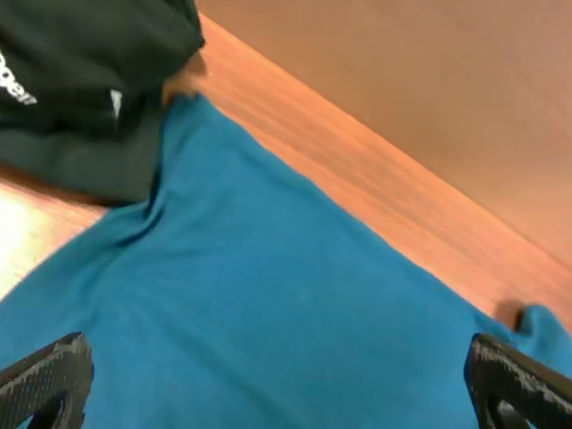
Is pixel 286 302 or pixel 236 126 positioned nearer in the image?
pixel 286 302

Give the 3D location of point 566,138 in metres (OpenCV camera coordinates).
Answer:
(0.303, -0.082, 0.417)

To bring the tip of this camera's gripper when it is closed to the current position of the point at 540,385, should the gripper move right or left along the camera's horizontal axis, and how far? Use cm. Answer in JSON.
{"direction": "right", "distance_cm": 4.8}

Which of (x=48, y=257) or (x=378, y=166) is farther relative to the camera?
(x=378, y=166)

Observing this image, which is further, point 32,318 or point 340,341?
point 340,341

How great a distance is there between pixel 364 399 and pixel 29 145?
0.326 metres

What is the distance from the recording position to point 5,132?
0.796 ft

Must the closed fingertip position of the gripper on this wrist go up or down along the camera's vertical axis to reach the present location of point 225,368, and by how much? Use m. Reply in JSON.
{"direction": "down", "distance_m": 0.083}

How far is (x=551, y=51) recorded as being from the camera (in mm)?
350

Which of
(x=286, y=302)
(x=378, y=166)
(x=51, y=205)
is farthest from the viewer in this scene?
(x=378, y=166)

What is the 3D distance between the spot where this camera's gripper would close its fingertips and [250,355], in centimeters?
22.4

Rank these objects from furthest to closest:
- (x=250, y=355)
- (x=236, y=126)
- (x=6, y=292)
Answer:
(x=236, y=126), (x=250, y=355), (x=6, y=292)

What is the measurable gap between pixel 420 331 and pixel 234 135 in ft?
0.898

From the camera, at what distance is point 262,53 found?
0.436 meters

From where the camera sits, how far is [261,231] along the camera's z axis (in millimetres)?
351

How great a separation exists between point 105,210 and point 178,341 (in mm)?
113

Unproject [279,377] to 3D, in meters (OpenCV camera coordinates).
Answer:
(-0.005, 0.130, 0.309)

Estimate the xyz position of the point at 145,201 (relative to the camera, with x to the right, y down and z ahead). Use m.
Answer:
(-0.110, -0.010, 0.303)

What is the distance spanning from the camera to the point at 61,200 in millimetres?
279

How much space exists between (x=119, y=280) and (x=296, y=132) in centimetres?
23.5

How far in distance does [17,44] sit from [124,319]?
0.184 meters

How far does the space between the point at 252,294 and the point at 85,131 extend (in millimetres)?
177

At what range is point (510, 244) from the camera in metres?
0.538

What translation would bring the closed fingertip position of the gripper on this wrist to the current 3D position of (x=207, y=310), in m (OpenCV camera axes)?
(-0.059, 0.041, 0.206)

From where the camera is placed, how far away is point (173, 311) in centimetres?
28.8

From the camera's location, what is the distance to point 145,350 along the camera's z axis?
10.59 inches

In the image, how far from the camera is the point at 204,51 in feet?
1.305
